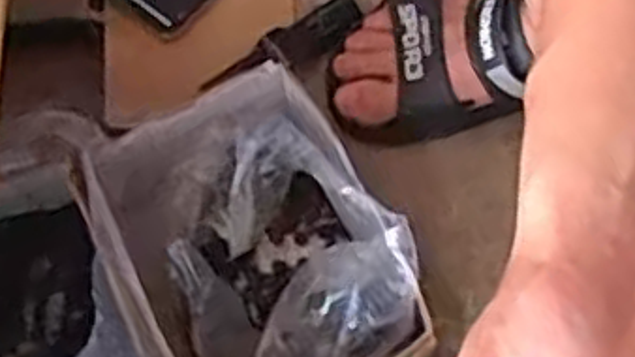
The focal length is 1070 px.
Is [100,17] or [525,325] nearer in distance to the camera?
[525,325]

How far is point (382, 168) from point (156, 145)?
0.162m

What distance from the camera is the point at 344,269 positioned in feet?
2.171

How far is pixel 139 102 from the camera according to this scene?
75.7 cm

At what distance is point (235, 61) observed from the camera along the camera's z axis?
77.6 centimetres

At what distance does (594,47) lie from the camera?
37.4 cm

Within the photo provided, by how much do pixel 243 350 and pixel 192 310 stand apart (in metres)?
0.045

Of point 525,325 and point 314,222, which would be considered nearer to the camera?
point 525,325

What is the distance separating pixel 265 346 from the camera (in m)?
0.661

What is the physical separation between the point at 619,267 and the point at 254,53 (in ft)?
1.468

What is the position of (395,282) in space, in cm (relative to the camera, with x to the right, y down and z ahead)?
(4.5, 6.0, 61.9)

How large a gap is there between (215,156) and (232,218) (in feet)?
0.141

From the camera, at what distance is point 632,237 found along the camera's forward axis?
377 millimetres

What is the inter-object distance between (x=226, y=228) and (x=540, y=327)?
0.377m

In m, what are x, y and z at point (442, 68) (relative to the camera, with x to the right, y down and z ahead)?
(0.084, -0.074, 0.719)

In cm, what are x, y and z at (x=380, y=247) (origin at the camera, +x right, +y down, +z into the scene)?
(3.7, 4.0, 63.2)

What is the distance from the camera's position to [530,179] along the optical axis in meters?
0.379

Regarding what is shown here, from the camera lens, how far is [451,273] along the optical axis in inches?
28.73

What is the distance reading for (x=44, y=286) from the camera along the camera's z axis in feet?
2.412

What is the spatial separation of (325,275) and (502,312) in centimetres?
31.9
